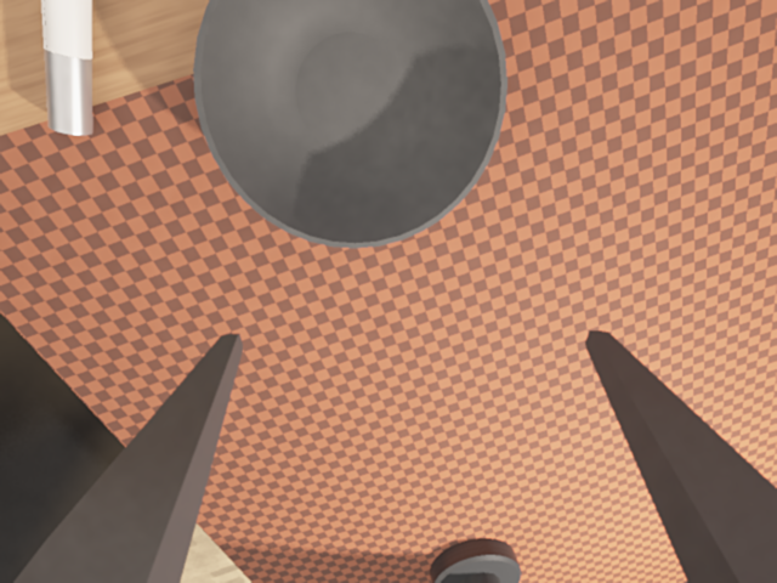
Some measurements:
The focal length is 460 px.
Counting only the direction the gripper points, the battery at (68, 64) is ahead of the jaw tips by 143 millimetres.
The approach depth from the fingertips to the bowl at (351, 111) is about 164 millimetres.
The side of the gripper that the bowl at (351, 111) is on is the left.
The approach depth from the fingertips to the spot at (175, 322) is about 135 millimetres.
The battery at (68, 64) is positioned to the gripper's left.
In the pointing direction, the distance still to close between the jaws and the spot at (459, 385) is 141 millimetres.
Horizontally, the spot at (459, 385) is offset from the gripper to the right.
